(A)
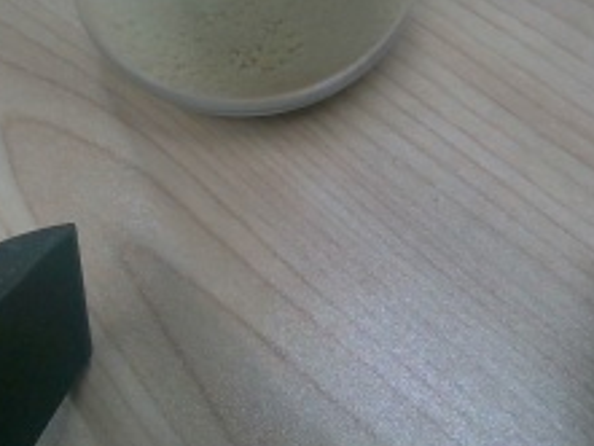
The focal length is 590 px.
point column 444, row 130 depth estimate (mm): 118
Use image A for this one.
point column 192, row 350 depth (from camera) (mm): 101
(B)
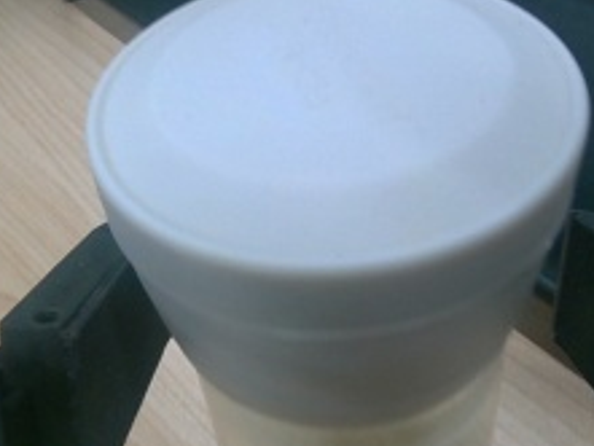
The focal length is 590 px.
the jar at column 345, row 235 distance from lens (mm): 55
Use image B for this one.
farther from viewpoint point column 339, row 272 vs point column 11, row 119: point column 11, row 119
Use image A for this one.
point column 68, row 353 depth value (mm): 80
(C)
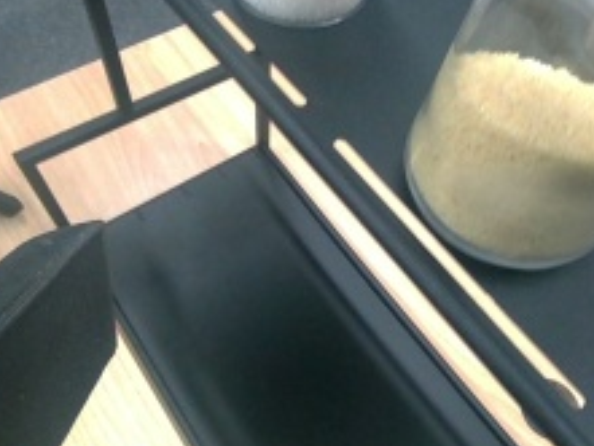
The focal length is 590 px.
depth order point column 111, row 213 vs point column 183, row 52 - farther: point column 183, row 52
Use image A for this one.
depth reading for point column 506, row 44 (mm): 127
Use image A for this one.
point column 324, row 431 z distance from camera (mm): 95
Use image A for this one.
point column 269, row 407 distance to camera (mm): 97
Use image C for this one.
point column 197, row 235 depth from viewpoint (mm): 530
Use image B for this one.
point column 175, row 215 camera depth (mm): 58
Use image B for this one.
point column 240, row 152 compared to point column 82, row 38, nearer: point column 240, row 152
